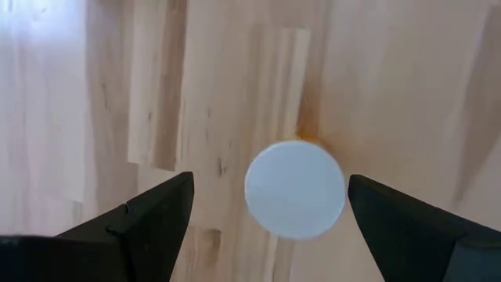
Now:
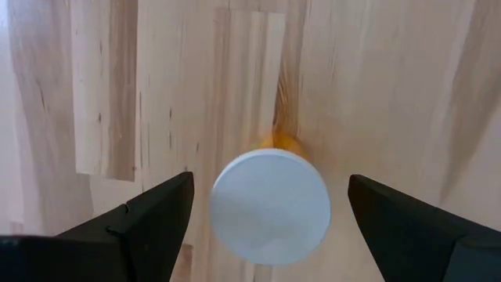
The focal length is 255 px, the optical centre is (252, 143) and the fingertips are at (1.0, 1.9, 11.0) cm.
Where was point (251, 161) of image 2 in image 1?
[277, 149]
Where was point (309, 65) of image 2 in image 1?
[330, 72]
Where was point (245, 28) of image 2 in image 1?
[275, 42]
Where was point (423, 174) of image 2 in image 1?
[436, 176]
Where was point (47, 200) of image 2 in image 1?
[102, 183]
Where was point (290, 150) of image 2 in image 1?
[312, 142]
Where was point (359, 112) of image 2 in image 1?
[376, 115]
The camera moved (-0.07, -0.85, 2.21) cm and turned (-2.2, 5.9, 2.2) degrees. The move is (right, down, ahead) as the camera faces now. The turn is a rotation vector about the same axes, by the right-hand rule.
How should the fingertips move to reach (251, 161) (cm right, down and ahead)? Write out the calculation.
Same point in image 1: (277, 149)
Lens distortion: small
Without the rotation = (277, 149) rotated by (2.2, -5.9, -2.2) degrees = (251, 139)
Parallax in y = 139 − 161 = -22 px
Pixels from centre = 139 − 143 = -4 px
Depth = (focal length × move down − pixels from centre × move ahead) / parallax = (255 × (-0.85) − (-4) × 2.21) / (-22) = (-216.75 − (-8.84)) / (-22) = -207.91 / (-22) = 9.5 cm
Right of the camera = (x − centre x) × depth / focal length = (251 − 252) × 9.5 / 255 = 0.0 cm
Down from the camera = (y − centre y) × depth / focal length = (161 − 143) × 9.5 / 255 = 0.7 cm
Offset = (right, down, depth) − fingertips = (0.0, 0.7, 9.5) − (1.0, 1.9, 11.0) = (-1.0, -1.2, -1.5) cm
Would closing now pinch that exact spot? maybe
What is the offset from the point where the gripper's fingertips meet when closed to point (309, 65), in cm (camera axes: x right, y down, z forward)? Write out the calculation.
Same point in image 1: (330, 72)
Lens distortion: small
Without the rotation = (330, 72) rotated by (2.2, -5.9, -2.2) degrees = (300, 61)
Parallax in x = 300 − 309 = -9 px, too small to triangulate
Estimated depth ≈ 14.5 cm
Right of the camera = (x − centre x) × depth / focal length = (309 − 252) × 14.5 / 255 = 3.2 cm
Down from the camera = (y − centre y) × depth / focal length = (65 − 143) × 14.5 / 255 = -4.4 cm
Offset = (right, down, depth) − fingertips = (3.2, -4.4, 14.5) − (1.0, 1.9, 11.0) = (2.2, -6.3, 3.5) cm
Would closing now pinch that exact spot? no
